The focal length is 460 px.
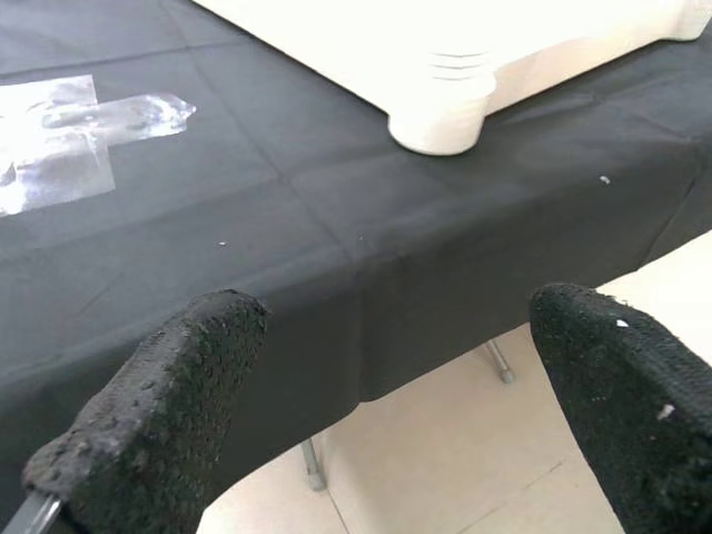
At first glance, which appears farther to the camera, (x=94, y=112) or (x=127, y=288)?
(x=94, y=112)

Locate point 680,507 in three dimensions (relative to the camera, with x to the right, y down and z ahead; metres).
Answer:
(0.042, 0.032, 0.061)

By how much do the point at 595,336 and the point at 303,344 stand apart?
0.162 meters

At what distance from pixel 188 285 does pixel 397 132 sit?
151mm

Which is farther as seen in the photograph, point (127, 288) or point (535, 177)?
point (535, 177)

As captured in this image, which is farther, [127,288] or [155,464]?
[127,288]

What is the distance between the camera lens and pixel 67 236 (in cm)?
21.0

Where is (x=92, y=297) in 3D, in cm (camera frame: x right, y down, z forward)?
(-11.3, 1.2, 18.8)

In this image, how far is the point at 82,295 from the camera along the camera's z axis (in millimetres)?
189

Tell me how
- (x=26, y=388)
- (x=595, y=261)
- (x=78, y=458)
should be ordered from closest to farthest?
(x=78, y=458)
(x=26, y=388)
(x=595, y=261)

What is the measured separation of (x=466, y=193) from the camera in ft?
0.820

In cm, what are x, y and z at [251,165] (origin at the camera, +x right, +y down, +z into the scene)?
(-6.3, -5.9, 25.5)

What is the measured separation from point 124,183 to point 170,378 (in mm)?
209

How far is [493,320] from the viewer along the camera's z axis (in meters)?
0.296

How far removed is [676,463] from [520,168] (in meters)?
0.228

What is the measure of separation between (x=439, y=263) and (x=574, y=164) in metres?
0.113

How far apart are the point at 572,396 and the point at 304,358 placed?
0.160 m

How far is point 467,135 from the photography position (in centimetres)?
26.3

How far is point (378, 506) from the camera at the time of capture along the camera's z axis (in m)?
0.794

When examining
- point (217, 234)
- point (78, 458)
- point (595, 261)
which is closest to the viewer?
point (78, 458)

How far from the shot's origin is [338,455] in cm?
84.1

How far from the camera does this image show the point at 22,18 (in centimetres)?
38.7

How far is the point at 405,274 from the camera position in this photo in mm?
231
